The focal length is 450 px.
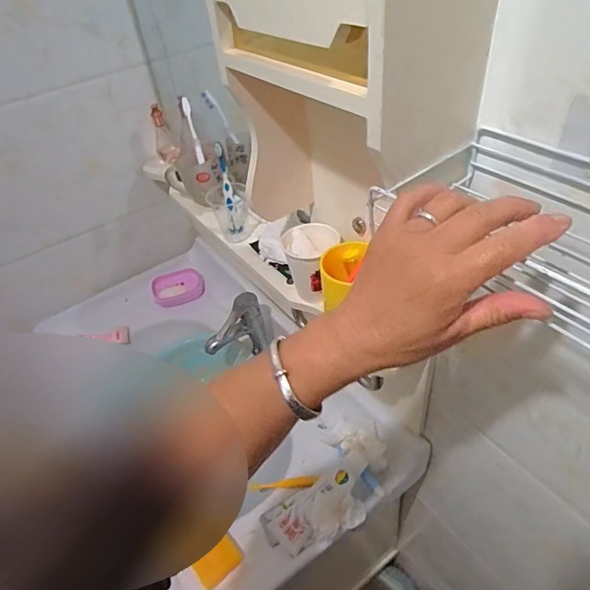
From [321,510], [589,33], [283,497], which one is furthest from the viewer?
[283,497]

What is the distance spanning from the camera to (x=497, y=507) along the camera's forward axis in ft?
2.099

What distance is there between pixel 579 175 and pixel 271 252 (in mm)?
435

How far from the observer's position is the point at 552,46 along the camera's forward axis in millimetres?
300

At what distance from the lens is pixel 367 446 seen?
696mm

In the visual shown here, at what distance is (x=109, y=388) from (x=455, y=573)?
83.8 cm

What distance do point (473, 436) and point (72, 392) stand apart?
33.47 inches

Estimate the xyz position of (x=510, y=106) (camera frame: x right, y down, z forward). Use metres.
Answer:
(0.166, -0.145, 0.344)

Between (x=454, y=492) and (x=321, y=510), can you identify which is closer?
(x=321, y=510)

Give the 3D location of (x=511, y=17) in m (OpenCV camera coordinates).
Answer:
(0.152, -0.194, 0.314)

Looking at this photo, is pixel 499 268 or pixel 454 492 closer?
pixel 499 268

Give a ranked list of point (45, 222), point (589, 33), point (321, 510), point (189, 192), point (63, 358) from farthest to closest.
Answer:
point (45, 222)
point (63, 358)
point (189, 192)
point (321, 510)
point (589, 33)

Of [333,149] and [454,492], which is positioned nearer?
[333,149]

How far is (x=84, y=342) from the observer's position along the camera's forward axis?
102.0 cm

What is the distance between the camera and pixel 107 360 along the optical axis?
40.52 inches

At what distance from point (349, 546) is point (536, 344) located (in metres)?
0.785

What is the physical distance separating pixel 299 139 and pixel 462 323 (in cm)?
36.7

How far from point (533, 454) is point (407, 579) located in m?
0.707

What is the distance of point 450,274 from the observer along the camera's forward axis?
255 millimetres

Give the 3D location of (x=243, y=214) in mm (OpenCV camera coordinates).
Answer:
(-88, -137, 761)

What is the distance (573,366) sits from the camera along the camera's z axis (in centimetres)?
41.2

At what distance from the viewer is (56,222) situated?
117.2cm

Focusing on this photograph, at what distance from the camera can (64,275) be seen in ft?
3.491
